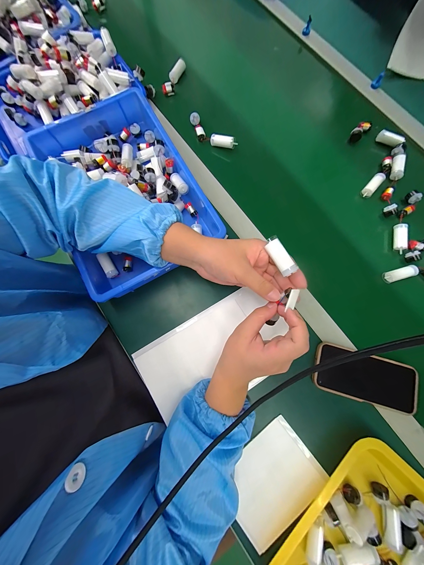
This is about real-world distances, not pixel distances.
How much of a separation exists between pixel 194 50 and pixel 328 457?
140.3 centimetres

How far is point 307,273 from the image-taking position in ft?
1.91

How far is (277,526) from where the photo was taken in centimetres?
30.8

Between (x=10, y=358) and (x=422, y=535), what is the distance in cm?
59.4

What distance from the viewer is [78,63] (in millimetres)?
430

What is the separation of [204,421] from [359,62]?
1.04 meters

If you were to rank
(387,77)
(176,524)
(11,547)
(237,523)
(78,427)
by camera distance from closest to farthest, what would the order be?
(11,547)
(78,427)
(176,524)
(237,523)
(387,77)

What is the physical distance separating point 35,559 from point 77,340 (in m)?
0.18

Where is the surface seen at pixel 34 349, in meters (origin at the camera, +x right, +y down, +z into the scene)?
(-0.187, 0.070, 0.212)

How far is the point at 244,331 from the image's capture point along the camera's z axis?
0.882 feet

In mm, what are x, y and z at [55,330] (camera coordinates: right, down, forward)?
(-188, 57, 241)

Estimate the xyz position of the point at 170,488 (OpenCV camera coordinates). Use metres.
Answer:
(-0.054, 0.265, 0.259)

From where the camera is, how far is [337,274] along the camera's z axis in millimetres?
523

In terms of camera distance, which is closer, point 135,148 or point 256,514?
point 256,514

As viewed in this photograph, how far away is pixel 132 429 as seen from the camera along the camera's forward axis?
0.27 m

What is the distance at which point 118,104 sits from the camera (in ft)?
1.33

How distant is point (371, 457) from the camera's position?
325 mm

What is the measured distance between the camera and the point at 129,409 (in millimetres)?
302

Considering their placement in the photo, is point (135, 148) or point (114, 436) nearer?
point (114, 436)

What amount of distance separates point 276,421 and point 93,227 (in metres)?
0.41

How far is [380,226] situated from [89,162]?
24.27 inches

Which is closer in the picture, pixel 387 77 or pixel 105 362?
pixel 105 362

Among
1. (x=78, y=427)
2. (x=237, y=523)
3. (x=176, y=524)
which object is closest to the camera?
(x=78, y=427)
